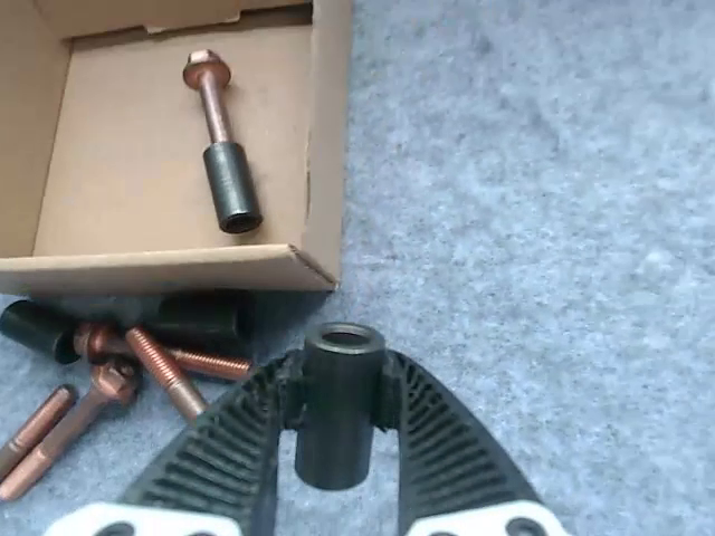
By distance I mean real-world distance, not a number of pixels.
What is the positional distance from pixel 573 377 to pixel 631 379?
1.8 centimetres

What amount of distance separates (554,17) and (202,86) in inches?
5.95

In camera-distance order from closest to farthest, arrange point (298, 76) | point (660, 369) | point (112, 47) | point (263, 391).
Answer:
point (263, 391) < point (660, 369) < point (298, 76) < point (112, 47)

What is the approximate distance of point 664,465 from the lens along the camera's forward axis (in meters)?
0.163

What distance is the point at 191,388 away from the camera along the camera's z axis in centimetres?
19.1

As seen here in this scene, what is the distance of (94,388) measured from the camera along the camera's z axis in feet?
0.661

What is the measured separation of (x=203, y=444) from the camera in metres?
0.089

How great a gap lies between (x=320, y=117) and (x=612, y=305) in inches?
4.79

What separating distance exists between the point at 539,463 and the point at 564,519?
0.018 meters

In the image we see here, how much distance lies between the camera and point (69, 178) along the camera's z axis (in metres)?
0.242

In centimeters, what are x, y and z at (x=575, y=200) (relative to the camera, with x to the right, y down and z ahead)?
(7.7, -2.6, 19.0)

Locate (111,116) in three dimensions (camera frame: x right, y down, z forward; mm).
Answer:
(-125, -74, 245)

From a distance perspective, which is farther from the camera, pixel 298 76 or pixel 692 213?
pixel 298 76

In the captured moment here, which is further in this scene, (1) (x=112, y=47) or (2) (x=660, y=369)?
(1) (x=112, y=47)

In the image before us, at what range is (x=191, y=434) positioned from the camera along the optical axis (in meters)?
0.091

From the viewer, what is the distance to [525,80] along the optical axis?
0.205m

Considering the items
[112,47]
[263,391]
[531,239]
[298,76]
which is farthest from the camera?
[112,47]

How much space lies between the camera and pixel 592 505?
16.5cm

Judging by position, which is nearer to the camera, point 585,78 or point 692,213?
point 692,213

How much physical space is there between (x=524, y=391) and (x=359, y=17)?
176 millimetres

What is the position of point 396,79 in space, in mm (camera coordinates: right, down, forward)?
(11, -82, 218)

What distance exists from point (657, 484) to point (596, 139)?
0.123 meters

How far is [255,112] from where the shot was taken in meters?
0.228
